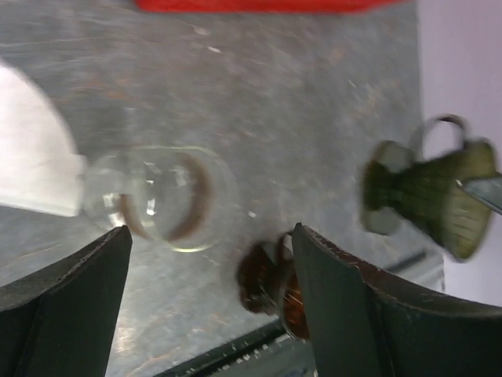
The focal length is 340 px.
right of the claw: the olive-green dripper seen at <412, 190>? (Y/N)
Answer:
Y
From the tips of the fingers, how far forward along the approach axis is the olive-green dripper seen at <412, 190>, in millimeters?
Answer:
97mm
